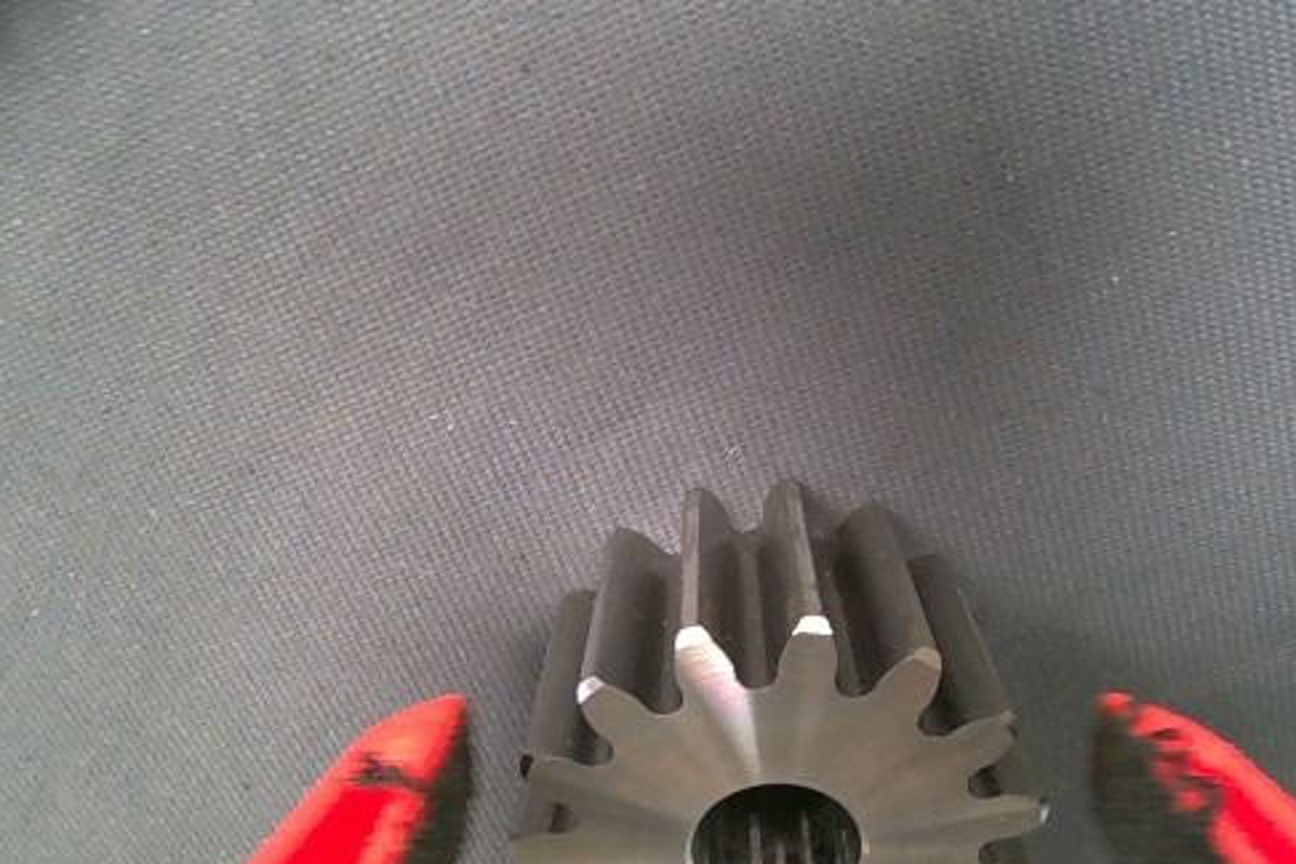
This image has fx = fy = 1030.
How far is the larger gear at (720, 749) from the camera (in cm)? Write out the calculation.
Actual span: about 4.1 cm
Endpoints: (534, 725), (1012, 789)
Span in the image = sqrt((1012 - 534)^2 + (789 - 725)^2) = 482 px
Depth = focal length * actual span / span in the image = 1030 * 4.1 / 482 = 8.8 cm
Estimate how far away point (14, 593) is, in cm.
11.6
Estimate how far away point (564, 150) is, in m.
0.096
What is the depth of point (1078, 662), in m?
0.118
